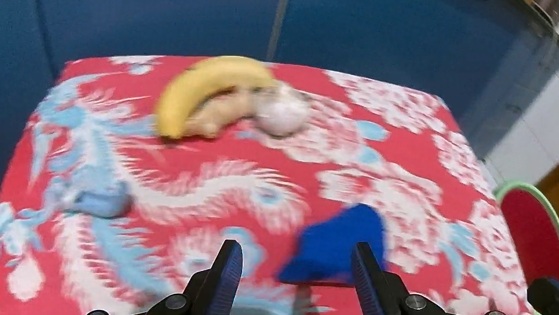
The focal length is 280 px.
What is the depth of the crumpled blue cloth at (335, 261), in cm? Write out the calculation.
Actual size ≈ 4.9 cm
Edges: (317, 223), (347, 285)
Apparent size = √((347 − 317)² + (285 − 223)²) = 69 px
Distance = focal length × actual size / apparent size = 280 × 4.9 / 69 = 19.9 cm
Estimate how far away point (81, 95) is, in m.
0.243
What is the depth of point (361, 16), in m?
0.434
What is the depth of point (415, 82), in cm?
62.3
